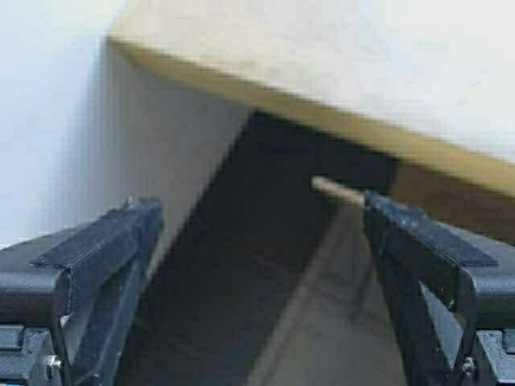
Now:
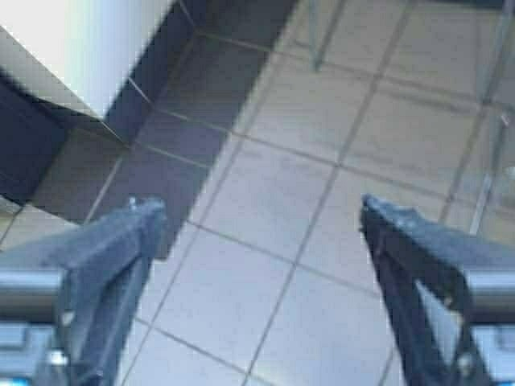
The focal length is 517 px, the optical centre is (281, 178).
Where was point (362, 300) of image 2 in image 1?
out of view
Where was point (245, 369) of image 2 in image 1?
out of view
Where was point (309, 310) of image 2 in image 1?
out of view
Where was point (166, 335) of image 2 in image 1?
out of view
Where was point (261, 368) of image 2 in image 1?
out of view
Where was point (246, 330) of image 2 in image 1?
out of view
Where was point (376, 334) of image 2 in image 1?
out of view
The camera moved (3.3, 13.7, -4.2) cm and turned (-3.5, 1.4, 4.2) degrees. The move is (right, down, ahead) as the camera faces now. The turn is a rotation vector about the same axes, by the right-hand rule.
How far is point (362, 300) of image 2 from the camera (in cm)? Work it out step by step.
In image 1: out of view, so can't triangulate
Depth by eye ≈ 123.6 cm
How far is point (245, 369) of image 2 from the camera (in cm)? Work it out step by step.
In image 1: out of view, so can't triangulate
Depth by eye ≈ 123.7 cm
